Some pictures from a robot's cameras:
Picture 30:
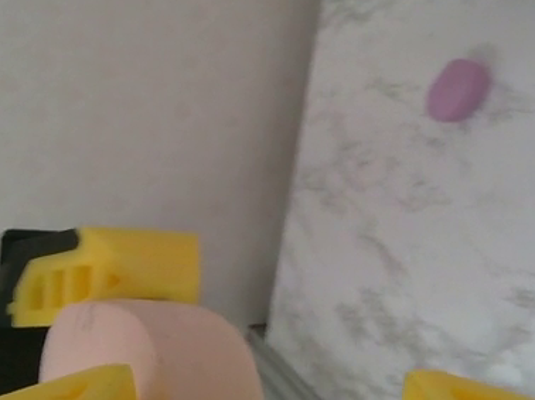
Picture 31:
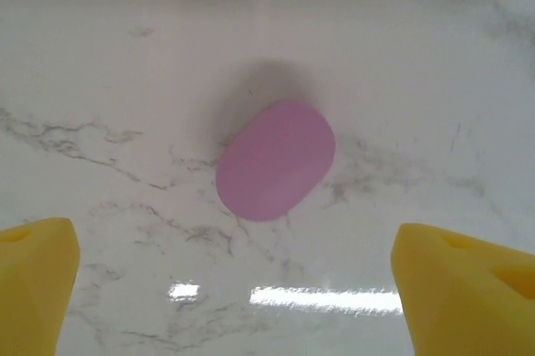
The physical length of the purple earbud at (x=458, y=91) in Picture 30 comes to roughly 6.2cm.
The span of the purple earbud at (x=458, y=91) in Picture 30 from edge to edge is 4.4cm.
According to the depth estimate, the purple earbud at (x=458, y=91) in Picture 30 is 47.1cm from the camera.
